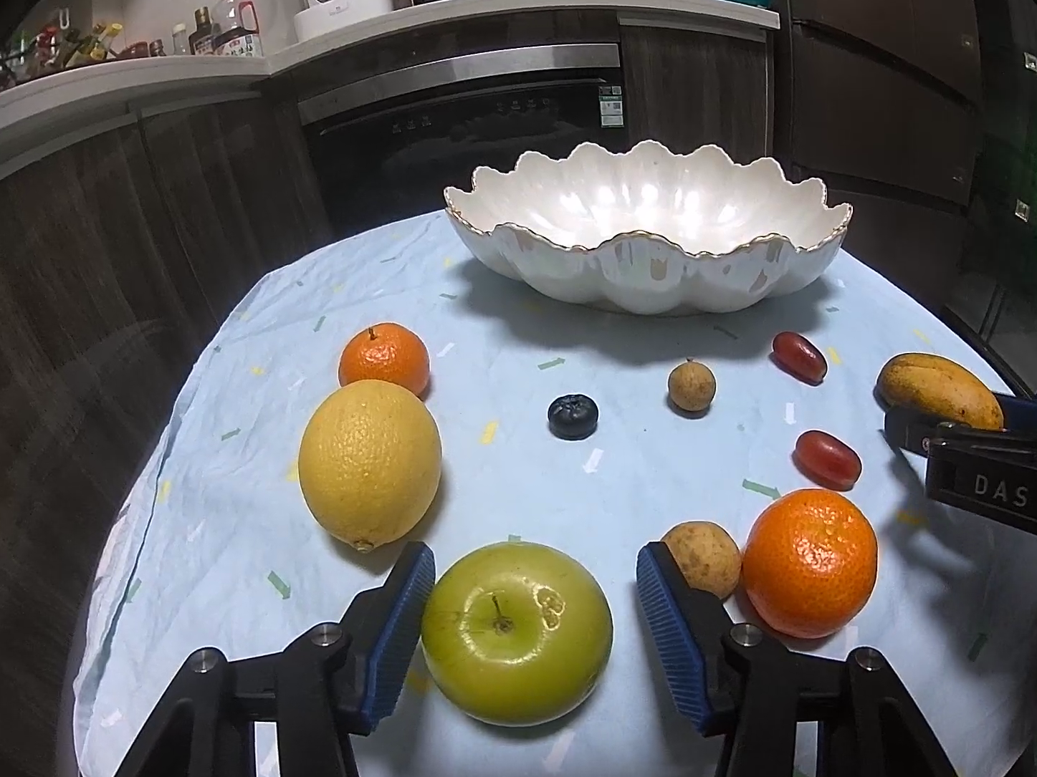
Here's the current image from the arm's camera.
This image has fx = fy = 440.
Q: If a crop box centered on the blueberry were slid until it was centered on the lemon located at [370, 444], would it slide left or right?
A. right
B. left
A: B
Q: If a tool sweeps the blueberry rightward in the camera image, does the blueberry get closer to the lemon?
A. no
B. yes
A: A
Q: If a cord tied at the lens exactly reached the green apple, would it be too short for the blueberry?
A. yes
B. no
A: A
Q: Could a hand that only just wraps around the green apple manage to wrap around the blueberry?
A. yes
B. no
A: A
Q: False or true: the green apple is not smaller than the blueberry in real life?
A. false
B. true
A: B
